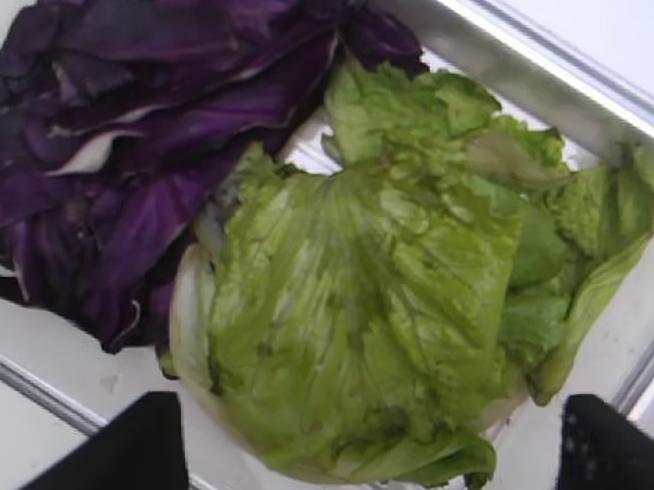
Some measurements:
the lettuce at pixel (384,308) distance from fingertips = 6.3 centimetres
end effector to the purple cabbage at pixel (135,112) axial = 8.0 centimetres
left-right and up-down from the gripper axis to the purple cabbage at pixel (135,112) = Left 6.1 centimetres, then up 4.5 centimetres
